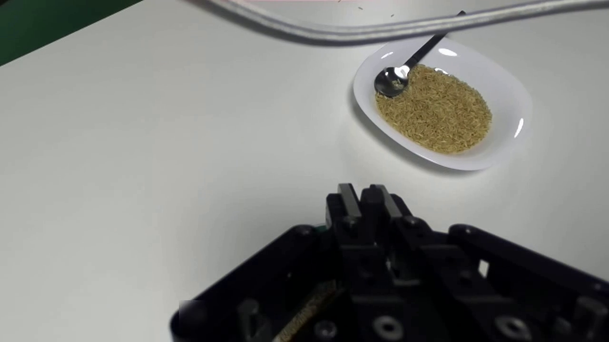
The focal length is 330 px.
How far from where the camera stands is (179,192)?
1.171 ft

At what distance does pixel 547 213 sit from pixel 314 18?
1.397 ft

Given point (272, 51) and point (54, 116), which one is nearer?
point (54, 116)

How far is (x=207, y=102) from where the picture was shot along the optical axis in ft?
1.390

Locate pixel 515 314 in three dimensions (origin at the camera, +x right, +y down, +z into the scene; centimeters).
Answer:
(5.1, 3.4, 7.6)

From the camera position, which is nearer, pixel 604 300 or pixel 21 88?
pixel 604 300

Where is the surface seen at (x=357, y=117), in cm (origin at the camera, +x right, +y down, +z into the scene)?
(7.6, -7.0, 42.9)

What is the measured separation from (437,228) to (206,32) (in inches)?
16.66

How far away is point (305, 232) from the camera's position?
0.119m

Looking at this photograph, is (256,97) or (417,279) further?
(256,97)

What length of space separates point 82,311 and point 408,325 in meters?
0.321

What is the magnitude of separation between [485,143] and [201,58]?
394mm

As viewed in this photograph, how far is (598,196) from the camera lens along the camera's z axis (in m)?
0.388

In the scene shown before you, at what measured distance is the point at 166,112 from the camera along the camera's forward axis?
0.411 metres

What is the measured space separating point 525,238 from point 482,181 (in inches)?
2.96

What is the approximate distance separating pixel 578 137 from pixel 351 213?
466 mm

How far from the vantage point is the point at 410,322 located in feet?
0.249

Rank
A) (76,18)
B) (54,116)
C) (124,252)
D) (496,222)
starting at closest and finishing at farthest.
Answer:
1. (124,252)
2. (496,222)
3. (54,116)
4. (76,18)

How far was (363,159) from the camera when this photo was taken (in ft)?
1.295

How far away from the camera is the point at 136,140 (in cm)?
38.7

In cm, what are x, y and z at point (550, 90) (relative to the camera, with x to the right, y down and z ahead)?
(36.8, -11.7, 47.8)

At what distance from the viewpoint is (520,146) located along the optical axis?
421 millimetres

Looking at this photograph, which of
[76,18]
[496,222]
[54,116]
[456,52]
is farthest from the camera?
[76,18]
